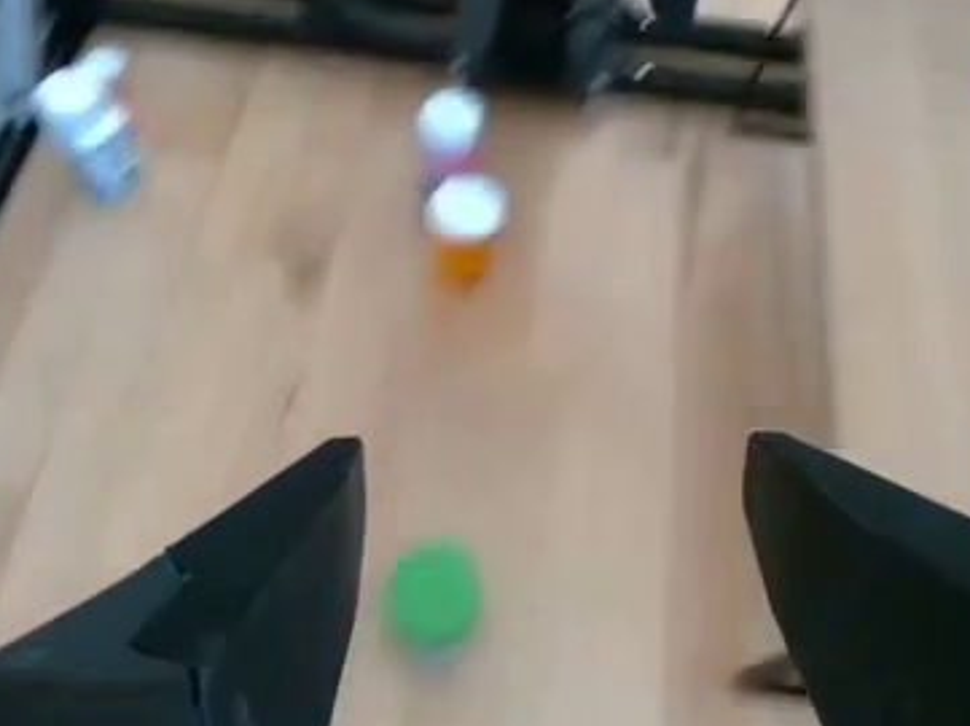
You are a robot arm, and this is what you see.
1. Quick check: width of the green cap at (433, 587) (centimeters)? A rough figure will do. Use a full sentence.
The green cap at (433, 587) measures 4 centimeters across.
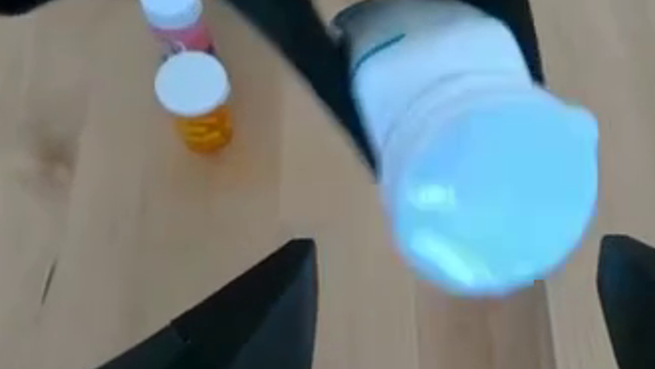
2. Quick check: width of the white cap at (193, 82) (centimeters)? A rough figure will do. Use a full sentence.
The white cap at (193, 82) measures 5 centimeters across.
